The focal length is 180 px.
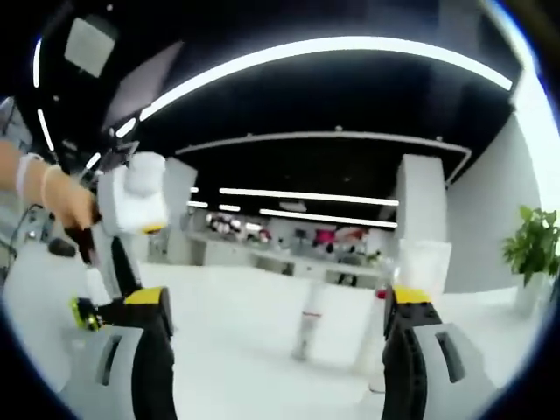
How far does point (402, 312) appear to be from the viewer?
6.4 centimetres

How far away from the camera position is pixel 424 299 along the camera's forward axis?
6.5 cm

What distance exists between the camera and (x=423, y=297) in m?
0.068

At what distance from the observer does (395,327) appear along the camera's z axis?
5.7 cm

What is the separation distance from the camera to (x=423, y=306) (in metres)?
0.062
